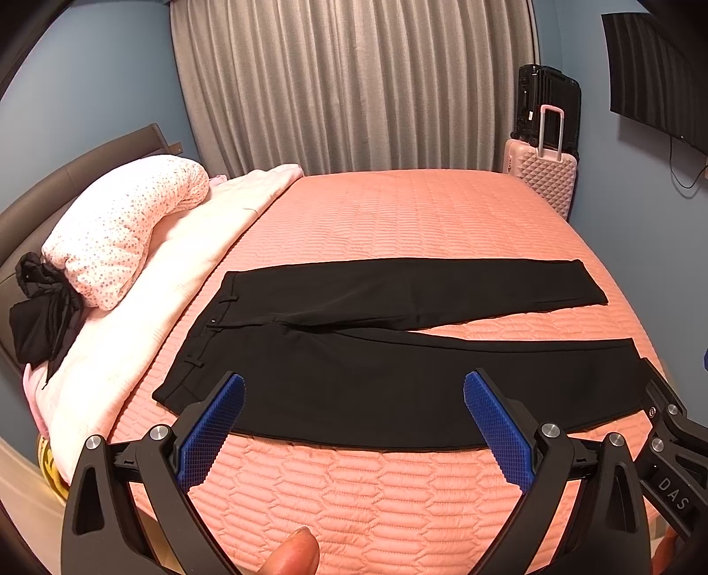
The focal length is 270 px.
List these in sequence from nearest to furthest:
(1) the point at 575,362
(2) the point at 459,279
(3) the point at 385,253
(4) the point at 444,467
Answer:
1. (4) the point at 444,467
2. (1) the point at 575,362
3. (2) the point at 459,279
4. (3) the point at 385,253

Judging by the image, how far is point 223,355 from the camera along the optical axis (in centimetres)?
40.4

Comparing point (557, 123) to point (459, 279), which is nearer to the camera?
point (459, 279)

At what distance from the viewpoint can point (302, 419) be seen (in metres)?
0.318

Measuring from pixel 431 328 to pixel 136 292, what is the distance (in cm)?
69.6

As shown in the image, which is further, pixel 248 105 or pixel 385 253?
pixel 248 105

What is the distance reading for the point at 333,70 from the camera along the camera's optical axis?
110.9 cm

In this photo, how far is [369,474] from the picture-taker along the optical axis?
0.267 metres

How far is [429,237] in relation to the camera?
24.78 inches

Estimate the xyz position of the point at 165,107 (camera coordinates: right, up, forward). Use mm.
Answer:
(-1195, 1203, 1075)

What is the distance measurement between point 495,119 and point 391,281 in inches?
52.60

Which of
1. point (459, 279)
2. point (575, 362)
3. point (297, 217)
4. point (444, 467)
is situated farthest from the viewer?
point (297, 217)

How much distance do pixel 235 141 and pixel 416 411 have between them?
1741mm

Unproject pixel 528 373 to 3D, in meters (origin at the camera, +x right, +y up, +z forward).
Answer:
(0.235, -0.101, 0.315)

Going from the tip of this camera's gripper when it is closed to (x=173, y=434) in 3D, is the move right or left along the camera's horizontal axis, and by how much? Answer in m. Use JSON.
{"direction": "left", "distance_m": 0.058}

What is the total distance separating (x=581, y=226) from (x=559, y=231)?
0.729 metres

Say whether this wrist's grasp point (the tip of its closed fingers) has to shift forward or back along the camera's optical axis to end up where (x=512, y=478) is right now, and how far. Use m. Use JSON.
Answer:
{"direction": "back", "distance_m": 0.067}

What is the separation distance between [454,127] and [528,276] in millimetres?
1209

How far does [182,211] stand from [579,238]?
131.9cm

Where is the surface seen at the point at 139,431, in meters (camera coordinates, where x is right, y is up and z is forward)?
(-0.350, -0.212, 0.299)

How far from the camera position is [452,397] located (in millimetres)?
310

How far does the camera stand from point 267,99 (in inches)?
48.16

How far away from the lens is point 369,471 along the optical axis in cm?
27.0

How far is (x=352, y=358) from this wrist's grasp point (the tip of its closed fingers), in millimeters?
257

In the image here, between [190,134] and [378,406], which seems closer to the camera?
[378,406]

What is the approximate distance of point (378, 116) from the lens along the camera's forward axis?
124.9cm

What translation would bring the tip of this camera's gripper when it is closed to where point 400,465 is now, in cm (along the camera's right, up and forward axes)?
(5.0, -15.5, 14.0)
